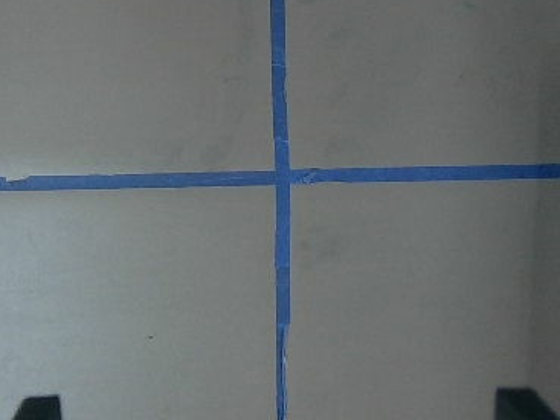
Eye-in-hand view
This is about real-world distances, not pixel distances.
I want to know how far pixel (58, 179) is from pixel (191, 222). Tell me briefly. The distance separating pixel (58, 179) and pixel (191, 222) is roughly 96 millimeters.
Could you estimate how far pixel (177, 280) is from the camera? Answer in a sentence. From the viewpoint of this photo, pixel (177, 280) is 493 millimeters away.
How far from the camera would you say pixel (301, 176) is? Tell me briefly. Looking through the camera, pixel (301, 176) is about 489 millimeters away.
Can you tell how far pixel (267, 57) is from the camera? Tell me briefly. The camera sees pixel (267, 57) at a depth of 475 millimeters.
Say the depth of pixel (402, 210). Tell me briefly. The image puts pixel (402, 210) at a depth of 497 millimeters.
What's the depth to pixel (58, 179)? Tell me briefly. Pixel (58, 179) sits 478 millimeters from the camera.
